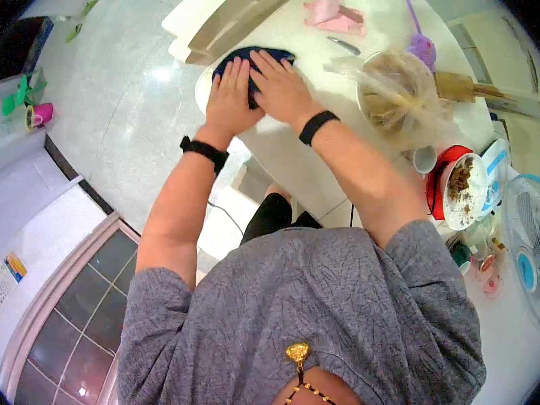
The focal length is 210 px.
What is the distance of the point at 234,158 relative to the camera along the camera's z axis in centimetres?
127.1

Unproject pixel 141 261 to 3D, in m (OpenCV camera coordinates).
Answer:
(-0.171, 0.076, 0.231)

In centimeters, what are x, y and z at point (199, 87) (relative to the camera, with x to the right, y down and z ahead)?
(-15.2, -25.3, 38.6)

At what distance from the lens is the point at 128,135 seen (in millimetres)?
1139

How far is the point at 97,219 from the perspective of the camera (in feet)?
3.94

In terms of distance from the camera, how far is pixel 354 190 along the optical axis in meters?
0.27

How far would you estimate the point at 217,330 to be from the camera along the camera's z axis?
0.17 meters

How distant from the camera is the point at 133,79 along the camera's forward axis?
1018 mm

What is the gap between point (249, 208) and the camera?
771mm

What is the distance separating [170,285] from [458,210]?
656 mm

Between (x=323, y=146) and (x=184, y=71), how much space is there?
113.8 centimetres

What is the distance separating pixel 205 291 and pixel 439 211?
57.2 cm

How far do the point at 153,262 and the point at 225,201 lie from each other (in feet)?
1.89

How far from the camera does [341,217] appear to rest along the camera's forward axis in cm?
50.0

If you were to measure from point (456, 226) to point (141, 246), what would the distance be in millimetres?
694

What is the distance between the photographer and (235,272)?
0.25 m

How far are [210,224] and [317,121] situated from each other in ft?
2.46

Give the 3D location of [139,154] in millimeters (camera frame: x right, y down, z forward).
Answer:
(-871, -341, 1176)
